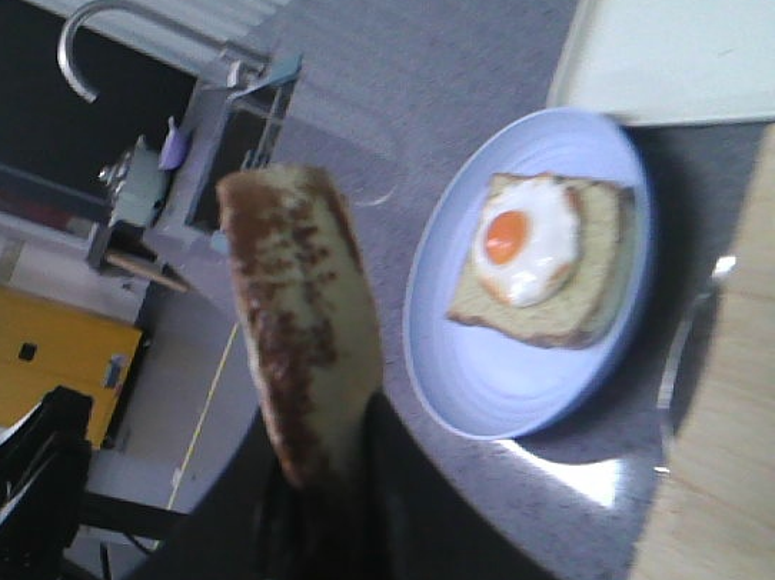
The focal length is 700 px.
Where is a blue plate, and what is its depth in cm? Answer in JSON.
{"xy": [491, 386], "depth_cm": 47.2}
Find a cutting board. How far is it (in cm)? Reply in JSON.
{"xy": [707, 546], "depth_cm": 29.2}
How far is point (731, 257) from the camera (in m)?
0.33
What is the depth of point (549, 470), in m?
0.41
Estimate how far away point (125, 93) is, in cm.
211.5
